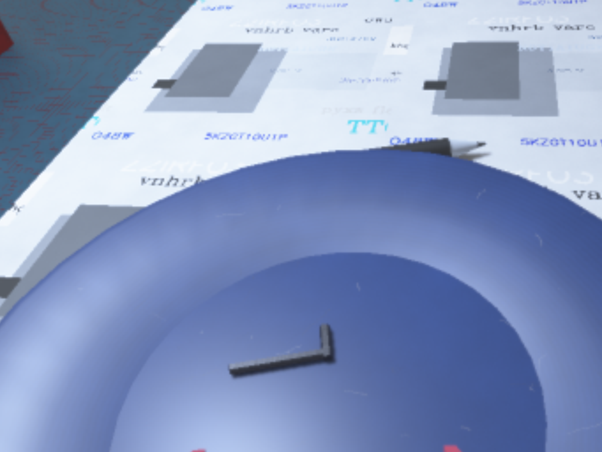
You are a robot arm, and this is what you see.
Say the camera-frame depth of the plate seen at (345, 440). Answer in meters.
The camera is 0.181 meters from the plate seen at (345, 440).
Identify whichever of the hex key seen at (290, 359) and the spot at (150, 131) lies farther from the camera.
The spot at (150, 131) is the farther one.
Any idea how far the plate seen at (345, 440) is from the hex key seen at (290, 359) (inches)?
Roughly 1.5 inches in a straight line.
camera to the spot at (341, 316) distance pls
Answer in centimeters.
The depth is 21.9 centimeters.
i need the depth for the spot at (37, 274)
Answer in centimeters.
About 27.8 centimeters from the camera.
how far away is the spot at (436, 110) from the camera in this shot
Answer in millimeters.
I'd estimate 323 millimeters.
